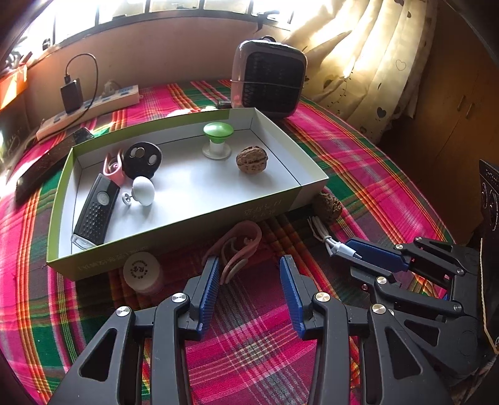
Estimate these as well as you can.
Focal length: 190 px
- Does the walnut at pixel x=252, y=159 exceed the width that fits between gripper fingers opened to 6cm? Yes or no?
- No
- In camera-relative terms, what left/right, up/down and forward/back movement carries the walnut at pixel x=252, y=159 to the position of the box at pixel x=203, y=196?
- 4.4cm left, 3.6cm down and 1.0cm back
